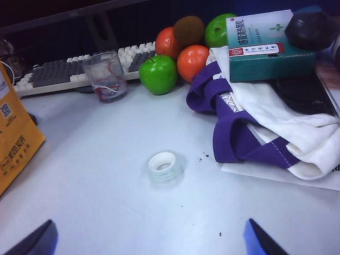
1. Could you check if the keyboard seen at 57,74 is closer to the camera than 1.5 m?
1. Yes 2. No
1
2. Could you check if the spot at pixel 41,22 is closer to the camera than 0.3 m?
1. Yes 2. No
2
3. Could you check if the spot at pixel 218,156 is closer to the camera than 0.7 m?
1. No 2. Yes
2
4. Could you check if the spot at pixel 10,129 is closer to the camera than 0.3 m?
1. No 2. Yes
1
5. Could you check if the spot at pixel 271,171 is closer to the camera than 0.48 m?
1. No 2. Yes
2
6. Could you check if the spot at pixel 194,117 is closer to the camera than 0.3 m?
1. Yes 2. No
2
